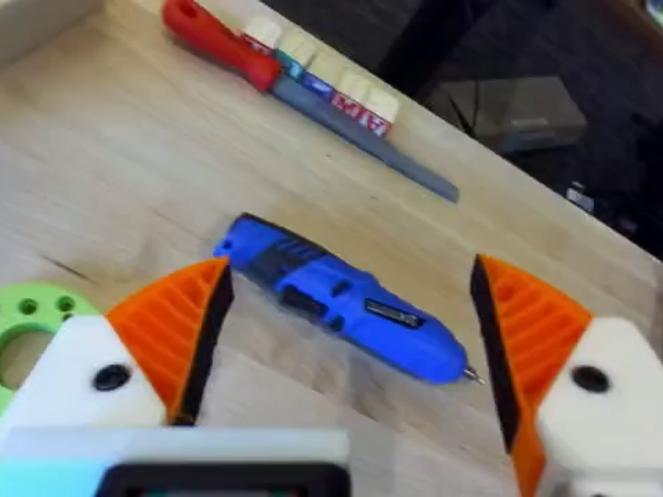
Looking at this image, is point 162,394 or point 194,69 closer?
point 162,394

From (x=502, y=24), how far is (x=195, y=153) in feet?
7.63

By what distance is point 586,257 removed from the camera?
53.9cm

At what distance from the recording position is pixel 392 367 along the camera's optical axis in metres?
0.40

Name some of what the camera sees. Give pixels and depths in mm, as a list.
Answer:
- blue screwdriver [341, 304]: 359 mm

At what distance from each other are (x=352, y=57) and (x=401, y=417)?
1.69m

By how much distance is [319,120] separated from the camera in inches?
18.17

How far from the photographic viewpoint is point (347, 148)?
46.7 centimetres

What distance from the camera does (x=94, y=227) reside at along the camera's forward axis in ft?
1.15

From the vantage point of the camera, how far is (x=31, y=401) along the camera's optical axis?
145 mm

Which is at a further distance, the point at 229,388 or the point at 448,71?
the point at 448,71

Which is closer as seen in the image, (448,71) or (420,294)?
(420,294)

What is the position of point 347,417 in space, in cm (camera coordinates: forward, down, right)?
(36.9, 12.3, 1.2)

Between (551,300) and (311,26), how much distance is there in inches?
73.19

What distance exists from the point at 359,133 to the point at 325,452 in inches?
15.25

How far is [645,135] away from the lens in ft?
7.82

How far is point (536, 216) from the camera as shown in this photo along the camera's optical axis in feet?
1.75

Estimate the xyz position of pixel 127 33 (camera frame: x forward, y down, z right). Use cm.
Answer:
(42.2, -18.0, -17.0)
